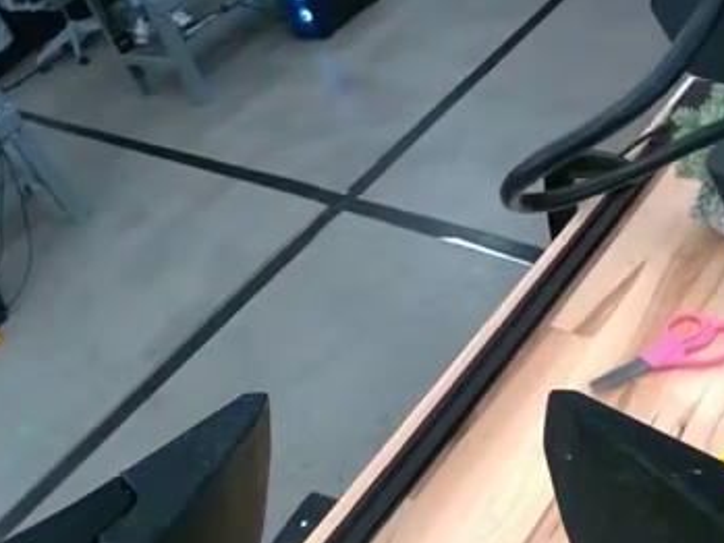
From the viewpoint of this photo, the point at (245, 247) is 2.49 metres away.
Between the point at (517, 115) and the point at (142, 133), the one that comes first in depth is the point at (517, 115).
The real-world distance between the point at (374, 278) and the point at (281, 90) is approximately 1.71 metres.
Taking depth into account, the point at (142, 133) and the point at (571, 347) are 3.46 metres apart.
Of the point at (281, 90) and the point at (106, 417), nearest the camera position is the point at (106, 417).
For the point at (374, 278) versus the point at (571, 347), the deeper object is the point at (374, 278).
